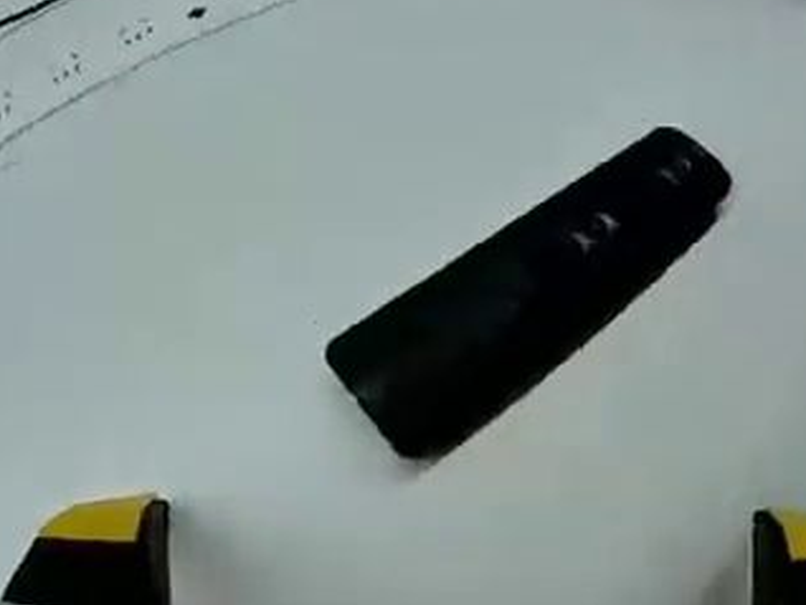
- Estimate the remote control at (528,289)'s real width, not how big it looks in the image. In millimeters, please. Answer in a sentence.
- Side to side, the width of the remote control at (528,289) is about 43 millimeters.
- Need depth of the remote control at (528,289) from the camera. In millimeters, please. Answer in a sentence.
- The depth of the remote control at (528,289) is 148 millimeters.
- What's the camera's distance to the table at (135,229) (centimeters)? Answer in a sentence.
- In this image, the depth of the table at (135,229) is roughly 16.1 centimeters.
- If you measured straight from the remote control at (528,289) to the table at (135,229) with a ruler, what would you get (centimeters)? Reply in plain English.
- Straight-line distance, the remote control at (528,289) to the table at (135,229): 13.4 centimeters.
